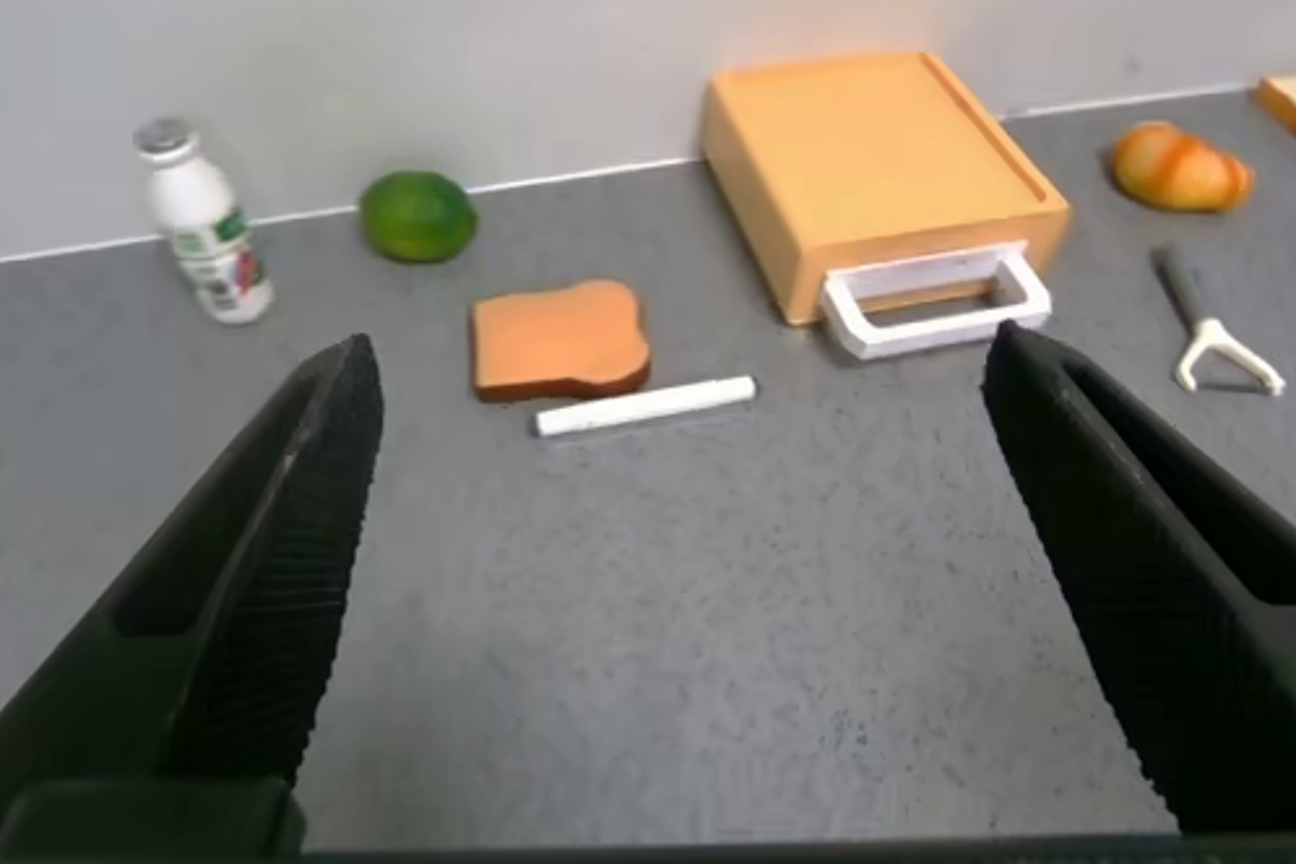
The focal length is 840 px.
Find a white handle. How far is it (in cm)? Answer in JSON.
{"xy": [873, 342], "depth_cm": 53.4}
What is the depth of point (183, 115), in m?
0.59
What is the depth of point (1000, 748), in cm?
42.3
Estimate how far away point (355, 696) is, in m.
0.44
